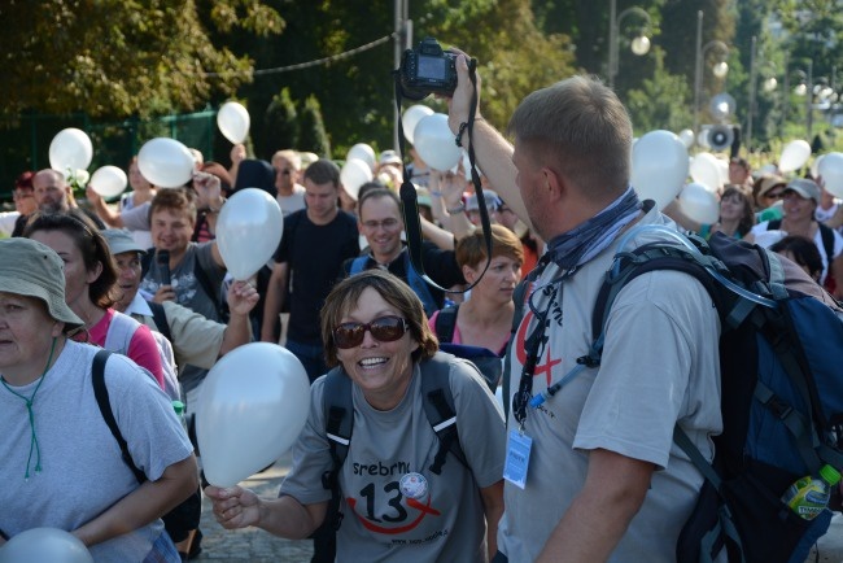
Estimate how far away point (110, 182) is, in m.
10.69
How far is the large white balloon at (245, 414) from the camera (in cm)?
321.5
